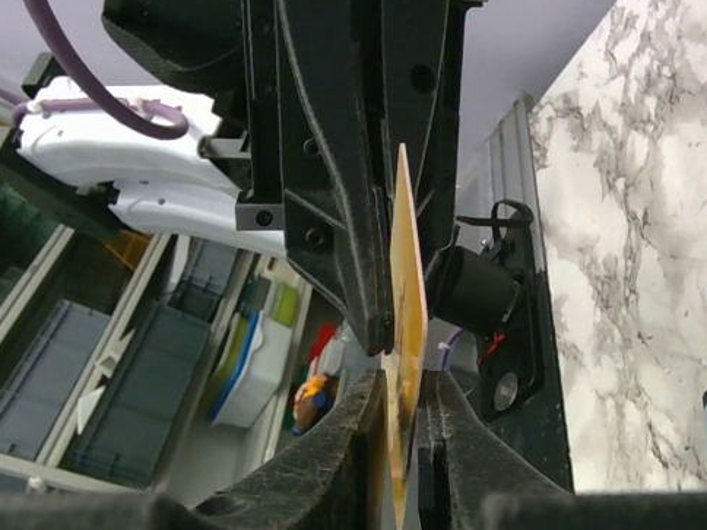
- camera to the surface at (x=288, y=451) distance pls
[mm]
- 94 mm
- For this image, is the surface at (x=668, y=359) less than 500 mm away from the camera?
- Yes
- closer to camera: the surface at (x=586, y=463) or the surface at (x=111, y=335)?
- The surface at (x=586, y=463)
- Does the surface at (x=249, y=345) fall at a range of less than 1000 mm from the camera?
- No
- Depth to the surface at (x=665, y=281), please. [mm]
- 355 mm
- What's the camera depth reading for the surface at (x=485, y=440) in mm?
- 95 mm
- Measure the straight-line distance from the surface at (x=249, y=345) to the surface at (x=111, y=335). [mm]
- 457 mm
